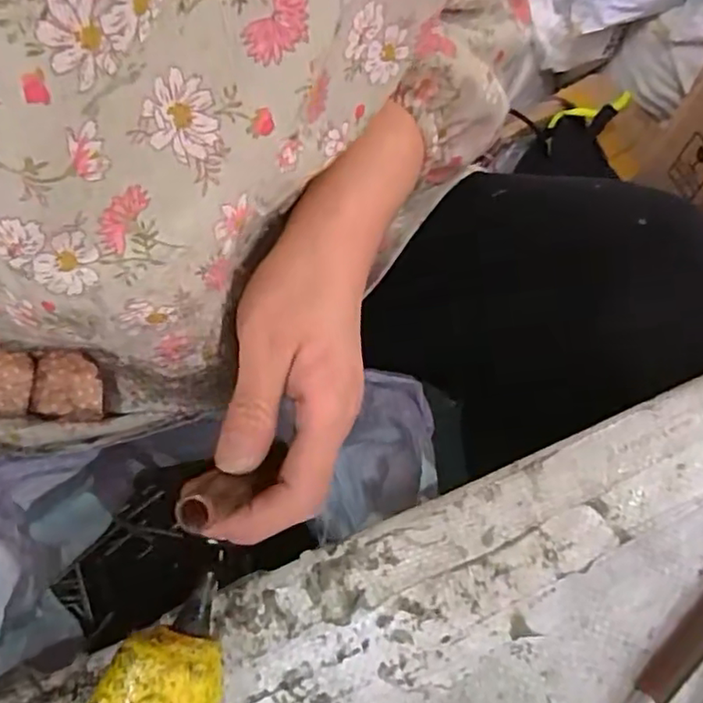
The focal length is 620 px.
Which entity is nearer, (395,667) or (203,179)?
(203,179)

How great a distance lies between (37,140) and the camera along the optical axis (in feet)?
0.458

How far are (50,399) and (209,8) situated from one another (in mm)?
240

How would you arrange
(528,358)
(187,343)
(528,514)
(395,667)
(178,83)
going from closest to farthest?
(178,83) < (187,343) < (395,667) < (528,514) < (528,358)

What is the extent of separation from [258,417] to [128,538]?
472mm

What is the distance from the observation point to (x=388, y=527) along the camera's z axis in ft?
0.887

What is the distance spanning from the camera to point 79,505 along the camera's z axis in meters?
0.514

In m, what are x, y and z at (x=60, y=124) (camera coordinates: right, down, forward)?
(-0.065, -0.050, 0.140)

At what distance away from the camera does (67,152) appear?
0.479 ft

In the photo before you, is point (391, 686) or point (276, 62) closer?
point (276, 62)

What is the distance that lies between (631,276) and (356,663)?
10.01 inches

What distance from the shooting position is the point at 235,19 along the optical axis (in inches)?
6.57

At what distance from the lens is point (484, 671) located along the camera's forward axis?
0.825ft

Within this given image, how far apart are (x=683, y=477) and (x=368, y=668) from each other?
0.169 m

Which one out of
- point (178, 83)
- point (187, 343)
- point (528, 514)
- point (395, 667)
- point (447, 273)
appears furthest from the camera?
point (447, 273)

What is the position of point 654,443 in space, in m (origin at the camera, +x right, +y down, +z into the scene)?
(0.144, 0.045, 0.296)

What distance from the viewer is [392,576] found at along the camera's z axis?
0.853 feet

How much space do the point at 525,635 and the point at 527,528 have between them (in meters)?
0.044

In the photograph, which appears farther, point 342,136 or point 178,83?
point 342,136

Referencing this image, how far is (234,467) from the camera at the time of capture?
0.211 meters

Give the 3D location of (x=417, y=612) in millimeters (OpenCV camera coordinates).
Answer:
(27, 110, 254)

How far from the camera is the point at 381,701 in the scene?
24.3 centimetres

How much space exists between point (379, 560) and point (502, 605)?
0.180ft
